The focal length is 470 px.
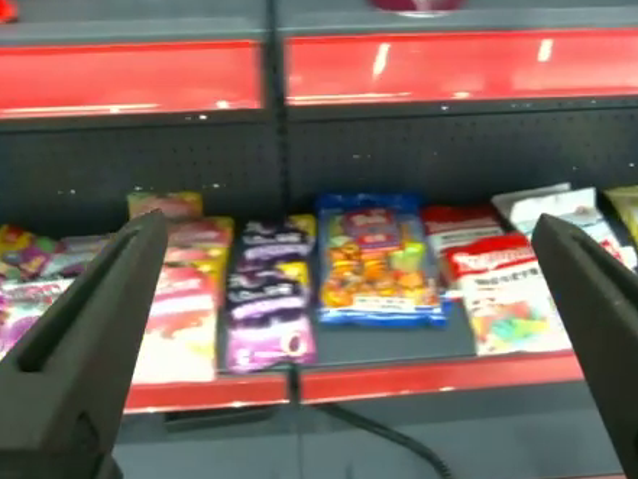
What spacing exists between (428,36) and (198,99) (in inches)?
5.71

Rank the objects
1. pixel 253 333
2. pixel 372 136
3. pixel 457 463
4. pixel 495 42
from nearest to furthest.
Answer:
pixel 495 42
pixel 253 333
pixel 372 136
pixel 457 463

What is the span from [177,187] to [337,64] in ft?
1.599

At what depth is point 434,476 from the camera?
871mm

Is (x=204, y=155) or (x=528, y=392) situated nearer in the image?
(x=204, y=155)

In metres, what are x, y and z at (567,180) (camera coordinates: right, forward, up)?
(0.407, 0.786, 0.096)

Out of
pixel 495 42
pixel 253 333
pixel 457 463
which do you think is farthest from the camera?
pixel 457 463

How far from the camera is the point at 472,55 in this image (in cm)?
29.7

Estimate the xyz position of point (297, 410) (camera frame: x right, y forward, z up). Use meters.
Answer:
(-0.043, 0.938, -0.339)

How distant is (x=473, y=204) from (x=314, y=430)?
516 mm

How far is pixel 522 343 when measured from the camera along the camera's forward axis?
0.603 m

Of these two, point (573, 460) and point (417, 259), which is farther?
point (573, 460)

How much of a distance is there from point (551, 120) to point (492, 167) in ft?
0.340

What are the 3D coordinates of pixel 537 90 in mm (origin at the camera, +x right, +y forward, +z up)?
(138, 306, 94)

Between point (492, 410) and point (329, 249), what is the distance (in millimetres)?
548

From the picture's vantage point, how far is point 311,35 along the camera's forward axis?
11.33 inches

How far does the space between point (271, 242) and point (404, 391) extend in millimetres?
279

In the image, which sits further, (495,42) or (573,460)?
(573,460)

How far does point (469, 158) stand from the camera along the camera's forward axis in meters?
0.735

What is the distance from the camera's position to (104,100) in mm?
294

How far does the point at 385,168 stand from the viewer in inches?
28.83

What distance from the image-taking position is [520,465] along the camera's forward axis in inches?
35.08

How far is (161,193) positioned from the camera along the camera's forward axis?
73.1cm
